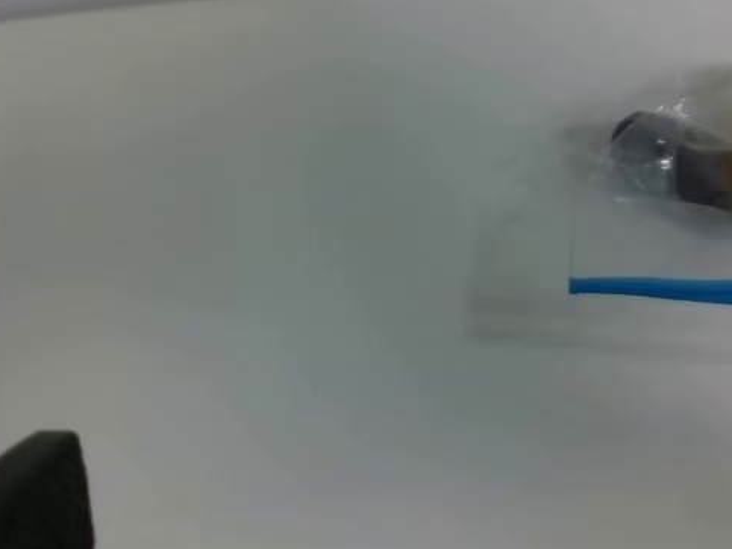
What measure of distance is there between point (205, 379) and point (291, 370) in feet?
0.156

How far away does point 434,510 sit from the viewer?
18.78 inches

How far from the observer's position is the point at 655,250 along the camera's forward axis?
0.570 m

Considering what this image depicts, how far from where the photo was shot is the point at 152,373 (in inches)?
20.33

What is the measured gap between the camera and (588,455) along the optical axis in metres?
0.495

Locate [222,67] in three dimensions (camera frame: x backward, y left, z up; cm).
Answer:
(-65.5, 10.1, 14.6)

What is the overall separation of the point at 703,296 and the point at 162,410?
318 millimetres

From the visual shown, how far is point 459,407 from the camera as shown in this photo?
50.9cm

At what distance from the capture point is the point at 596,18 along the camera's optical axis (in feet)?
2.290

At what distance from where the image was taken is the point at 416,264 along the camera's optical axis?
0.559m

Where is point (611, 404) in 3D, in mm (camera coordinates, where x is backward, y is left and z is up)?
(-512, -138, -73)

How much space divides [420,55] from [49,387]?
343 millimetres

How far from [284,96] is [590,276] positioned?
24.5 centimetres

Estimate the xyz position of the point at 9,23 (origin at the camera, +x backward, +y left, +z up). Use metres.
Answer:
(-0.684, 0.258, 0.182)

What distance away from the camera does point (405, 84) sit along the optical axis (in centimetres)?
64.9

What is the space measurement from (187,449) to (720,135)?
0.409m

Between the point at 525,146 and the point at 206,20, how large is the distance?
255 millimetres

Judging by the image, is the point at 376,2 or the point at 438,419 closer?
the point at 438,419

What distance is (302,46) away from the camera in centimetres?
66.9

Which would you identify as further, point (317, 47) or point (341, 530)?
point (317, 47)
